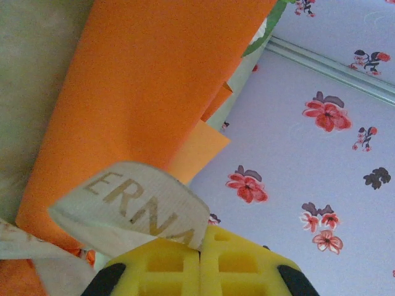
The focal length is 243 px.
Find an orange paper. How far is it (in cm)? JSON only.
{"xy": [142, 92], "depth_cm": 10.8}
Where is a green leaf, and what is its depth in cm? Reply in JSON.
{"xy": [268, 28], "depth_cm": 15.3}
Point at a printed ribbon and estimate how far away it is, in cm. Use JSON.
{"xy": [133, 206], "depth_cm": 6.2}
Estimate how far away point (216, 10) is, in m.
0.09
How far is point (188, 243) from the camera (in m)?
0.07
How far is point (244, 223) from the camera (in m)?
0.67
